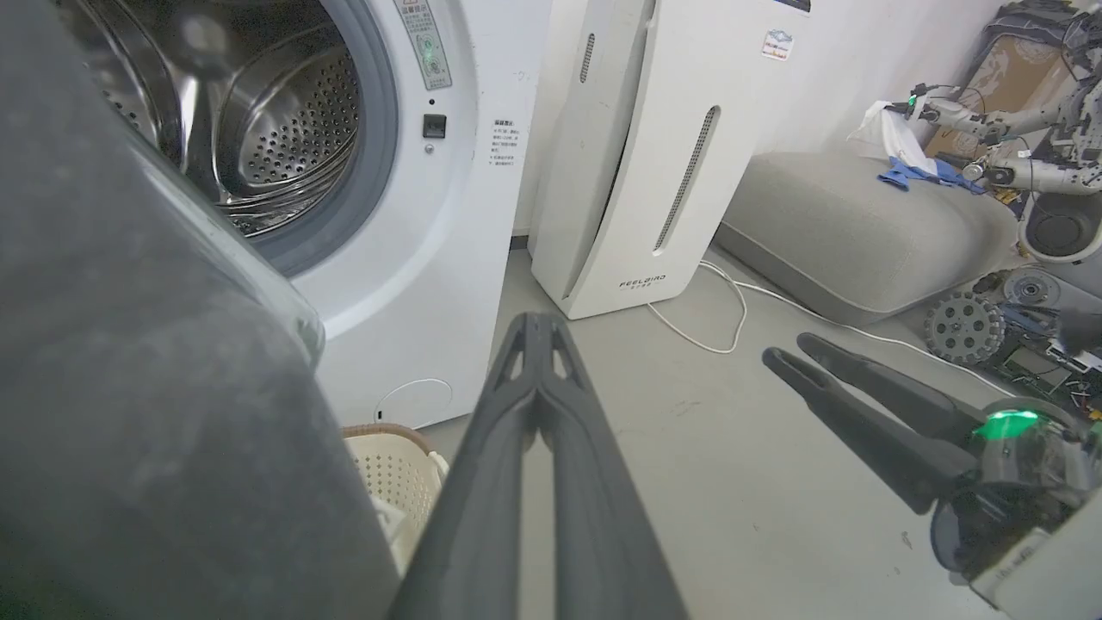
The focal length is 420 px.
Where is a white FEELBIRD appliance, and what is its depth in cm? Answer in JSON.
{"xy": [683, 65], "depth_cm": 65.2}
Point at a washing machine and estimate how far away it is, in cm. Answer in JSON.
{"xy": [334, 110], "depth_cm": 63.2}
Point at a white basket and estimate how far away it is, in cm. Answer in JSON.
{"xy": [399, 466], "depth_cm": 51.4}
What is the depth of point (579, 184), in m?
0.86
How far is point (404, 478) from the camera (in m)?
0.52
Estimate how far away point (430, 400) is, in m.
0.61
